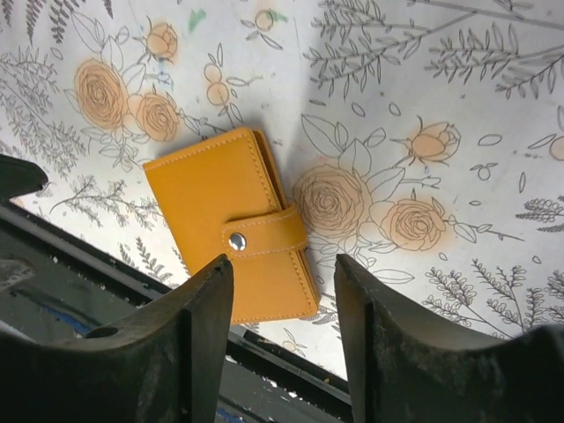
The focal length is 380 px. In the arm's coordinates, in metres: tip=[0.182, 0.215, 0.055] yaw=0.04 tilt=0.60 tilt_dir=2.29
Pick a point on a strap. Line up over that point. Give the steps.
Strap: at (272, 233)
Spot straight below the gripper: (325, 213)
Gap right in the picture ≈ -0.020 m
Gap up in the picture ≈ -0.006 m
Picture right, in the arm's axes = (cos(yaw), sin(yaw)) = (cos(0.04), sin(0.04)) = (0.999, 0.040)
Picture up, in the arm's axes = (-sin(yaw), cos(yaw)) = (-0.040, 0.999)
Move = gap right * picture right + gap up * picture up = -0.020 * (0.999, 0.040) + (-0.006) * (-0.040, 0.999) = (-0.020, -0.007) m
New position = tip + move = (0.182, 0.215) + (-0.020, -0.007) = (0.162, 0.208) m
Length of the move = sqrt((-0.020)^2 + (-0.007)^2) = 0.021 m
Lined up already (within 0.02 m)? 0.021 >= 0.02, so no
